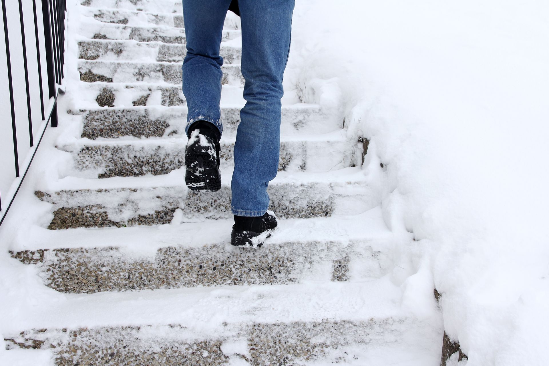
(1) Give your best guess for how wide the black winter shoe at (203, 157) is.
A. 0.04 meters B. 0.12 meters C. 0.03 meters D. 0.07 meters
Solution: B
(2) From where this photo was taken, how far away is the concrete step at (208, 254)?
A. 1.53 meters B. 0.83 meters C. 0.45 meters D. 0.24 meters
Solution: A
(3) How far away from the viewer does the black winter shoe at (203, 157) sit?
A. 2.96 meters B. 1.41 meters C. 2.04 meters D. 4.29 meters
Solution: B
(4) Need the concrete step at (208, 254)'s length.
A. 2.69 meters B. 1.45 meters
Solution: B
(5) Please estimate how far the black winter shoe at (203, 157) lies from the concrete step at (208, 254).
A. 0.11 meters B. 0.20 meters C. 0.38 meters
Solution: C
